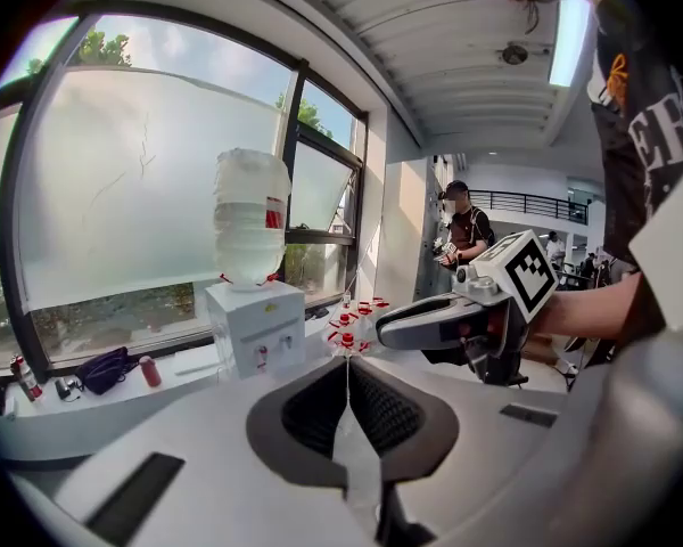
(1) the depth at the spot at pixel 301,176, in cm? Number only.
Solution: 131.9
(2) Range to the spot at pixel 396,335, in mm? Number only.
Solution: 164
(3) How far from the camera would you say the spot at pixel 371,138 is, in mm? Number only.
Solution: 1615
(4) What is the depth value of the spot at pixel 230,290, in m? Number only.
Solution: 0.562
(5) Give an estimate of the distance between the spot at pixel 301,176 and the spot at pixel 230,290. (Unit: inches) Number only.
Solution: 45.8
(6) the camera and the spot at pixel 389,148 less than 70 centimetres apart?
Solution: No.
